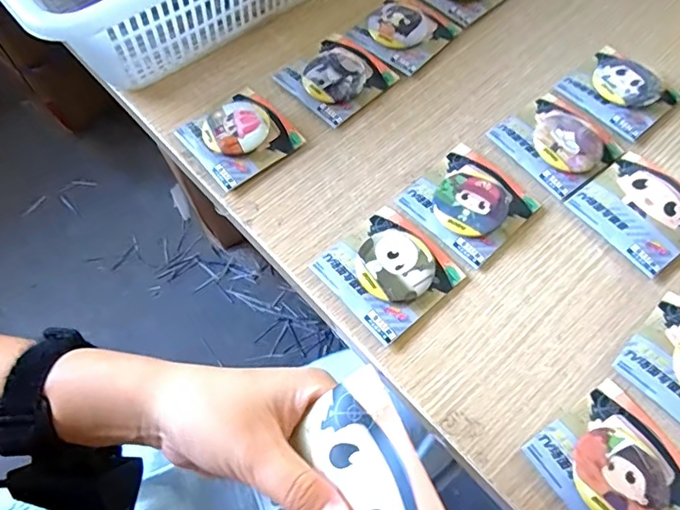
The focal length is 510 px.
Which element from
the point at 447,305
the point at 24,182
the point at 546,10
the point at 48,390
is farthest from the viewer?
the point at 24,182

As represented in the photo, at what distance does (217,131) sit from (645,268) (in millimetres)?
351

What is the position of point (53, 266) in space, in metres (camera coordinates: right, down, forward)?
(-0.682, 0.029, 1.216)

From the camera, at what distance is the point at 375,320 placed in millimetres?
357

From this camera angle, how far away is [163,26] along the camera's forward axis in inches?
16.52

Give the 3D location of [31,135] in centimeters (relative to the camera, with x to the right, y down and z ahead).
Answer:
(-81.5, -31.6, 134.8)

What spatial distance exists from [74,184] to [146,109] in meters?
0.960

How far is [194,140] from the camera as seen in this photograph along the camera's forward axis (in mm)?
430

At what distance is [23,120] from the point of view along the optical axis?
4.485 feet

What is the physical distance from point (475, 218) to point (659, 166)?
6.84 inches

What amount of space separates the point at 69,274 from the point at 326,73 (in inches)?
38.73

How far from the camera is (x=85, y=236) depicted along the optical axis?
4.048 ft

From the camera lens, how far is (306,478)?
0.682 feet

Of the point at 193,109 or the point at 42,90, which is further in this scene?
the point at 42,90

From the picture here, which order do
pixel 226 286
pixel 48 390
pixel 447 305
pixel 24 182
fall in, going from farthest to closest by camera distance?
pixel 24 182
pixel 226 286
pixel 447 305
pixel 48 390

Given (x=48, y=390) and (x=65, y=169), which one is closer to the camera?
(x=48, y=390)

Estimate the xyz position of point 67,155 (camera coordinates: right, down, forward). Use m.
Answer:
(-0.704, -0.258, 1.316)

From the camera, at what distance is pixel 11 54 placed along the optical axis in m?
1.134

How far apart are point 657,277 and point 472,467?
198mm

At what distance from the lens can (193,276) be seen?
46.10 inches

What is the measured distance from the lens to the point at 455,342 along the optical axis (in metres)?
0.357

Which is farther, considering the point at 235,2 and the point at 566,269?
the point at 235,2

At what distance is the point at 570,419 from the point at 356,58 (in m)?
0.347
